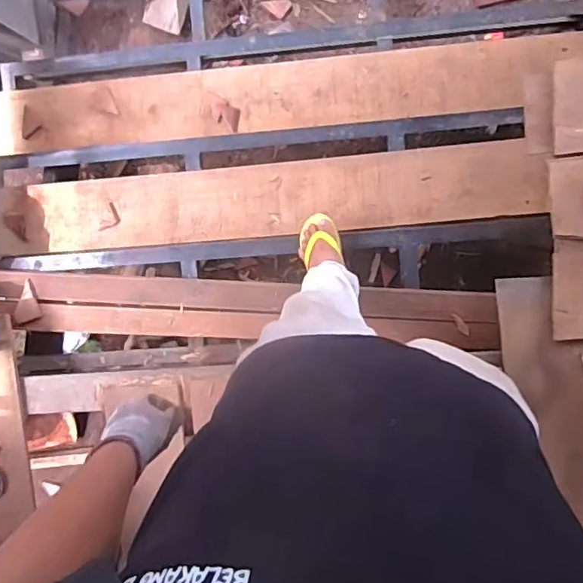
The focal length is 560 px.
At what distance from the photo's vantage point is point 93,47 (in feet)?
6.16

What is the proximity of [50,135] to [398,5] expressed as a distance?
1.17 metres

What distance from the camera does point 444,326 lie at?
4.308 feet

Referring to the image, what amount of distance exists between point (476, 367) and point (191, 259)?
2.843 ft

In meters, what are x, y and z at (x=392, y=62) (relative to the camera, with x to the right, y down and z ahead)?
(0.277, -0.632, 1.504)

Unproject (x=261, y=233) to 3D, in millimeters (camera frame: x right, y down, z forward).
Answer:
(-80, -158, 1486)

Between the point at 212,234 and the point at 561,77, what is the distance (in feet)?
2.93

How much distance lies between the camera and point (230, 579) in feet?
0.71

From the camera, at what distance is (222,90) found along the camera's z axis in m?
1.56

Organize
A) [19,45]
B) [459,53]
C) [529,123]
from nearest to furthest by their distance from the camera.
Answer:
[529,123] < [459,53] < [19,45]

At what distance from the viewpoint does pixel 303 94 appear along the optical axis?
155.6cm

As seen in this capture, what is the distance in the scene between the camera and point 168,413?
0.67m

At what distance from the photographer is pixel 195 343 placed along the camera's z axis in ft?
4.74

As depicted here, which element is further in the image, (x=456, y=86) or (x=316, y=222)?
(x=456, y=86)

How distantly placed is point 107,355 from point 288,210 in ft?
2.02

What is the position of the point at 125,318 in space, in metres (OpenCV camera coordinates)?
(-0.420, 0.064, 1.403)

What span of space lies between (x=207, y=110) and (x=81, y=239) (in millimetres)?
506

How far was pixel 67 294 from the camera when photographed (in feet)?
4.61

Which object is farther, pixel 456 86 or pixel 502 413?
pixel 456 86

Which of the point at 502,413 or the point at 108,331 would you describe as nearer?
the point at 502,413

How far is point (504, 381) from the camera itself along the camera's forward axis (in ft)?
2.26

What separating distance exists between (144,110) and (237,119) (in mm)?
282

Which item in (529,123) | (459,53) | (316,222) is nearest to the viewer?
(529,123)
